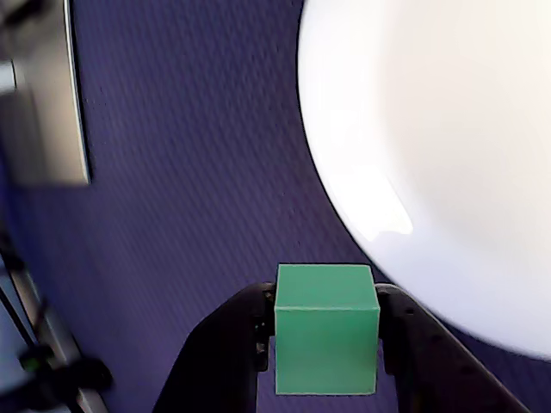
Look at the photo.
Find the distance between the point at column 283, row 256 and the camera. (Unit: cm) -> 26.1 cm.
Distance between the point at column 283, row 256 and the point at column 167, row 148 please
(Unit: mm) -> 105 mm.
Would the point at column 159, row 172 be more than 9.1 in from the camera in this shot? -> Yes.
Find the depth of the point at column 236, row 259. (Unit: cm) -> 28.4 cm.
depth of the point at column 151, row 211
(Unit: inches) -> 12.5 in.
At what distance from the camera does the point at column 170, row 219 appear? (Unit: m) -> 0.308 m.
